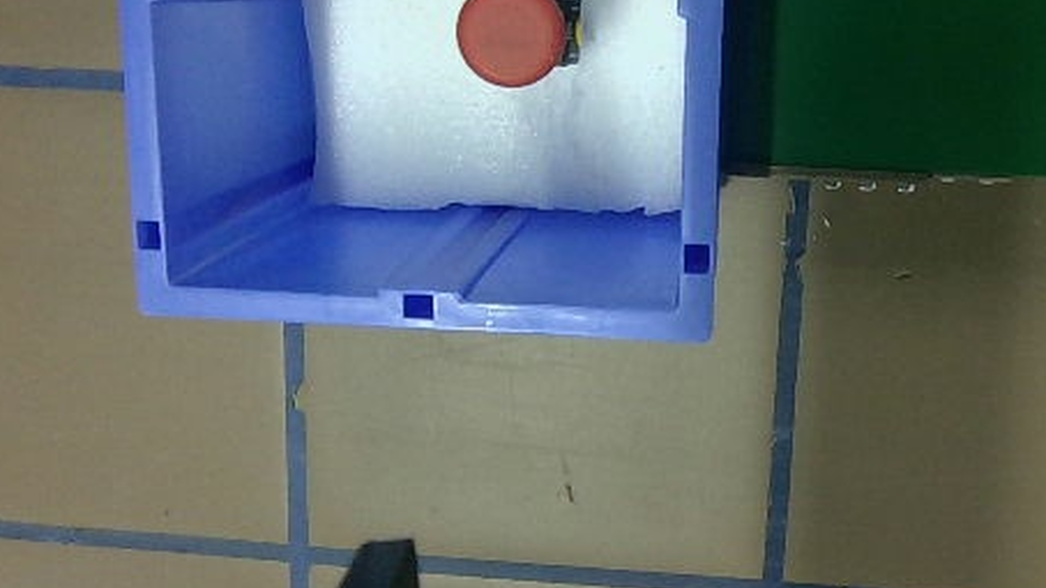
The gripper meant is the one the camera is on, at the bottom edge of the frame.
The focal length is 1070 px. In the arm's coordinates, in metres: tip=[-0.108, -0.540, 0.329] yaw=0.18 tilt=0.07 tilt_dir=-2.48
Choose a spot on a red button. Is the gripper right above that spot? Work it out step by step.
Red button: pixel (512, 24)
Where the gripper would land: (733, 193)
Offset right in the picture ~ -0.077 m
Offset up in the picture ~ 0.079 m
Picture right, in the arm's axes = (cos(yaw), sin(yaw)) = (cos(0.18), sin(0.18)) = (0.984, 0.179)
Picture up, in the arm's axes = (-sin(yaw), cos(yaw)) = (-0.179, 0.984)
Move = offset right * picture right + offset up * picture up = -0.077 * (0.984, 0.179) + 0.079 * (-0.179, 0.984) = (-0.090, 0.064) m
Goal = tip + move = (-0.108, -0.540) + (-0.090, 0.064) = (-0.198, -0.476) m
Length of the move = sqrt((-0.090)**2 + 0.064**2) = 0.110 m
Lined up (within 0.02 m)? 0.110 >= 0.02, so no
